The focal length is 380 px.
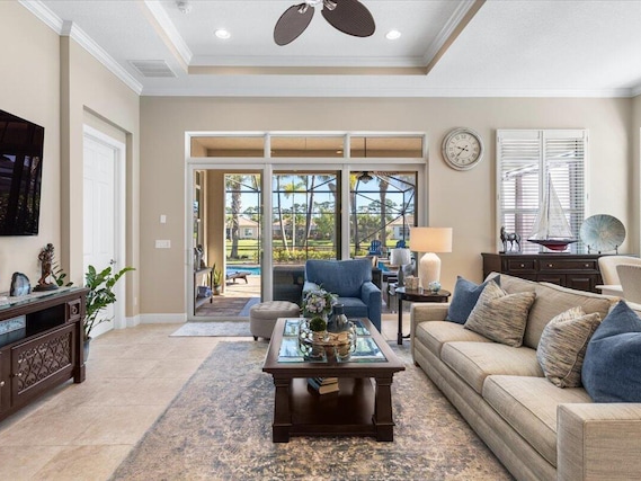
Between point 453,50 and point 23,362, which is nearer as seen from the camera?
point 23,362

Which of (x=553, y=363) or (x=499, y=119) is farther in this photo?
(x=499, y=119)

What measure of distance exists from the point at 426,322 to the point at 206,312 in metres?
3.24

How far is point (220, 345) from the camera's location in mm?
4180

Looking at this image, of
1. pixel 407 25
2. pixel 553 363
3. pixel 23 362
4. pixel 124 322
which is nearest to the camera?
pixel 553 363

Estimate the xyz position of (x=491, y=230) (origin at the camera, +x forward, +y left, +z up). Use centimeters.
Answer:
(535, -234, 14)

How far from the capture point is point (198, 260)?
540 centimetres

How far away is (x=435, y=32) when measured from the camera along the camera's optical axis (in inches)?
164

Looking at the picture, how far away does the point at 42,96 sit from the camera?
3.29 meters

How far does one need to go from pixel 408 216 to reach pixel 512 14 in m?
2.67

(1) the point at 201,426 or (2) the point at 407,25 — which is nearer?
(1) the point at 201,426

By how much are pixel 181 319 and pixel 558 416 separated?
15.3 ft

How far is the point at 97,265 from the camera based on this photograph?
443 centimetres

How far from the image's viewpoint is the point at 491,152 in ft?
17.5

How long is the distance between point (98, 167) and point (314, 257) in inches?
117

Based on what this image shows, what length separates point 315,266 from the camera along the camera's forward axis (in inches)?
188

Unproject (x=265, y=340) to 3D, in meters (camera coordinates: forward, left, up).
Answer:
(4.37, 0.64, -1.15)

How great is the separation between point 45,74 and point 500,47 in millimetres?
4461

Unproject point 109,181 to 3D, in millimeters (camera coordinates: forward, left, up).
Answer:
(4696, 2639, 734)

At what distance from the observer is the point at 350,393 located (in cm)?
268

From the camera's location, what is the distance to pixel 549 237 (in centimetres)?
519

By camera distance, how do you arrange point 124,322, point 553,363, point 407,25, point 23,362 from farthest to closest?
1. point 124,322
2. point 407,25
3. point 23,362
4. point 553,363

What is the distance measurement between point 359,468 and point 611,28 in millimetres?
4488
